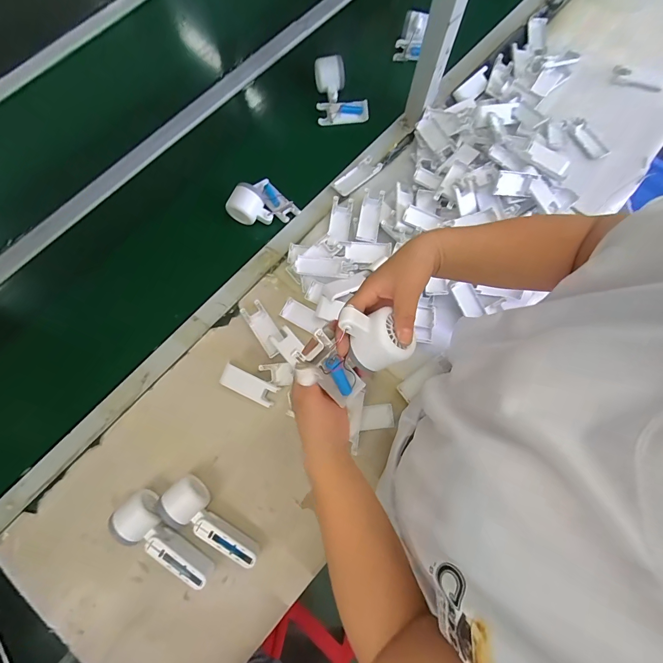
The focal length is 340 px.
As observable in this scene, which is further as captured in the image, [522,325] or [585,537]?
[522,325]

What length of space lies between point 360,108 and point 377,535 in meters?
0.769

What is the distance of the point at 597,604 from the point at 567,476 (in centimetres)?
6.1

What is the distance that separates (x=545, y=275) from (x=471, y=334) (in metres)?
0.100

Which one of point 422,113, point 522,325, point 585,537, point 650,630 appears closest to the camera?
point 650,630

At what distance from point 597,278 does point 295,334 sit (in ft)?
1.409

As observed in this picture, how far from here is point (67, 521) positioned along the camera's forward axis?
0.522 meters

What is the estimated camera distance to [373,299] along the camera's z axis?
35.0 cm

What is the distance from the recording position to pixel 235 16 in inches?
40.31

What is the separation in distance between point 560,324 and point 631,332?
60 mm

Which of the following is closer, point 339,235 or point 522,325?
point 522,325

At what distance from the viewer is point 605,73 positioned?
2.338ft

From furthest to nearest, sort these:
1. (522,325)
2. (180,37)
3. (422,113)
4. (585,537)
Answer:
(180,37)
(422,113)
(522,325)
(585,537)

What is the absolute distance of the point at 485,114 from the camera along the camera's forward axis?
25.87 inches

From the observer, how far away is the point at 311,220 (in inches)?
25.70

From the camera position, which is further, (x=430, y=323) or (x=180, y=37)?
(x=180, y=37)

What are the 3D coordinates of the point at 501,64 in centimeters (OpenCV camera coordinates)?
(35.9, -56.3, 71.0)

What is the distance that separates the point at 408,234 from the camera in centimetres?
62.0

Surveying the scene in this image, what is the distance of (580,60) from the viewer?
70.9 cm

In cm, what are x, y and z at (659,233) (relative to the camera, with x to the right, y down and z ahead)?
(24.0, -7.2, 24.6)

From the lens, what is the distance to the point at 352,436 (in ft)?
1.802

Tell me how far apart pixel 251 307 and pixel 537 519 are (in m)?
0.519

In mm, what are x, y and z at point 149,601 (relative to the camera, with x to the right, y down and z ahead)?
(-274, 407, 506)
